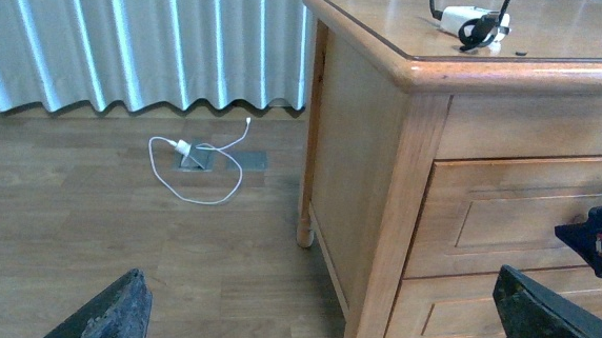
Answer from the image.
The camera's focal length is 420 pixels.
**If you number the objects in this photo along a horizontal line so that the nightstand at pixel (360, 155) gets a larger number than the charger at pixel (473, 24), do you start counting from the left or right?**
right

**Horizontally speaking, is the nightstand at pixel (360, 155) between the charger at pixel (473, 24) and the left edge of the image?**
yes

